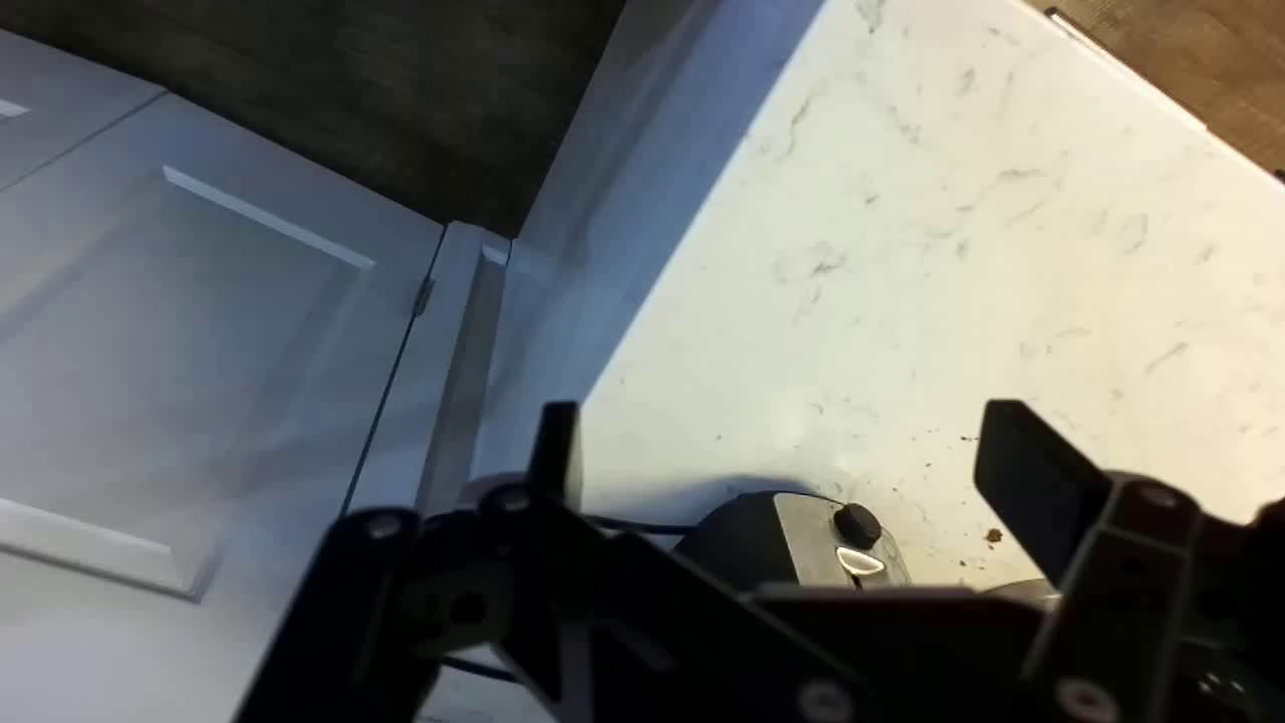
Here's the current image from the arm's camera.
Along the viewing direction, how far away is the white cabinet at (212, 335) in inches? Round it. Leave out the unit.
33
